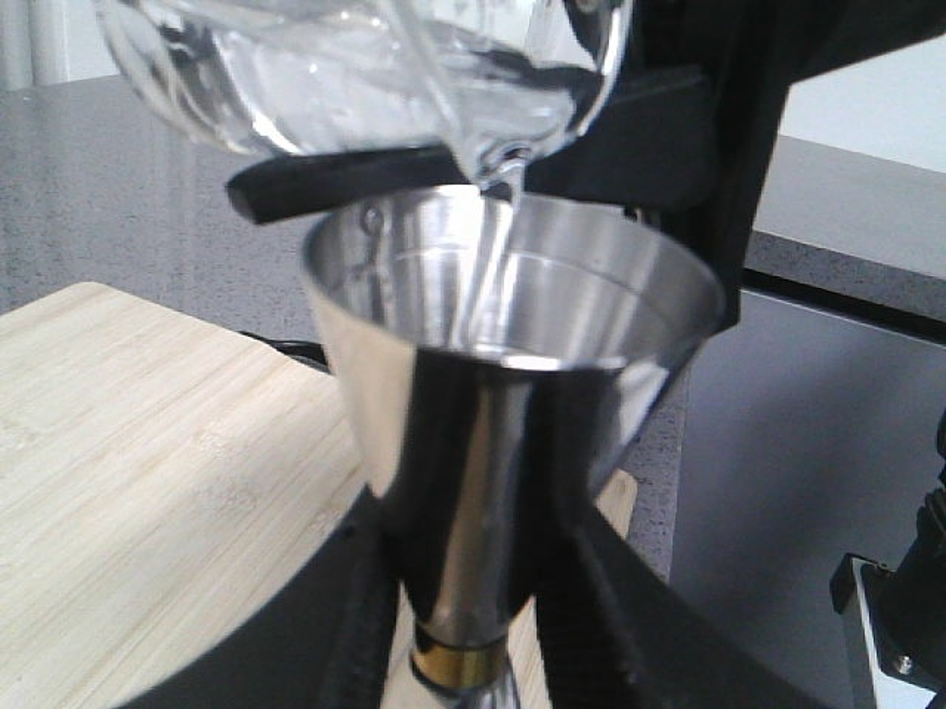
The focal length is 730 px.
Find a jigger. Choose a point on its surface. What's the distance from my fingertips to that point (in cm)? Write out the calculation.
Where the fingertips would meet: pixel (471, 531), depth ≈ 11.6 cm
Jigger: pixel (504, 365), depth ≈ 6.0 cm
Ahead = object depth − fingertip depth = 6.0 − 11.6 = -5.6 cm
Right of the fingertips ≈ 0.3 cm
Down from the fingertips ≈ -3.0 cm
Straight-line distance = √(ahead² + right² + down²) = √((-5.6)² + 0.3² + (-3.0)²) = 6.4 cm
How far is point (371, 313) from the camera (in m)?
0.10
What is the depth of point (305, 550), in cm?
23.6
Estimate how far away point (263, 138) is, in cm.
10.0
